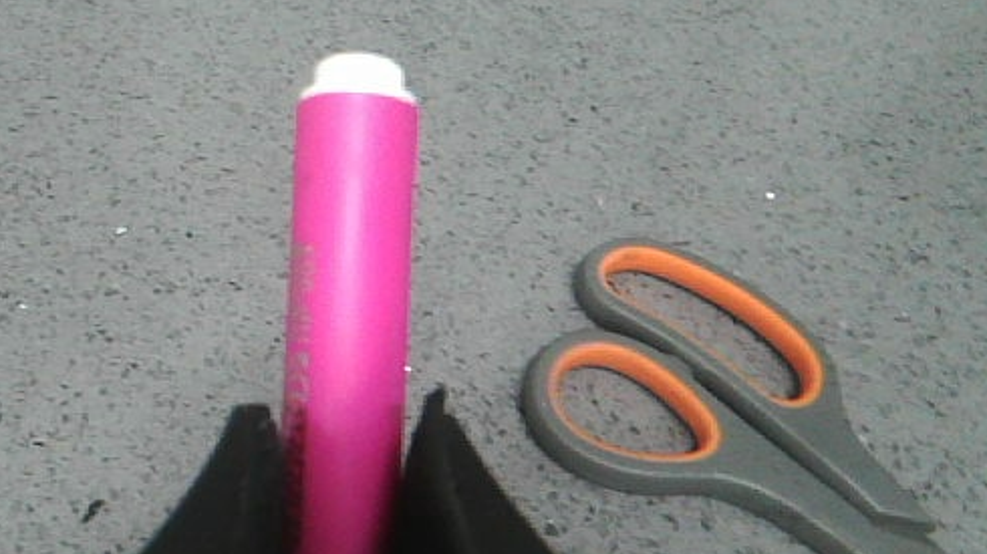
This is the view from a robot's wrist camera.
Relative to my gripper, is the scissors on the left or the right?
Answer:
Right.
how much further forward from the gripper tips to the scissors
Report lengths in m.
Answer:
0.112 metres.
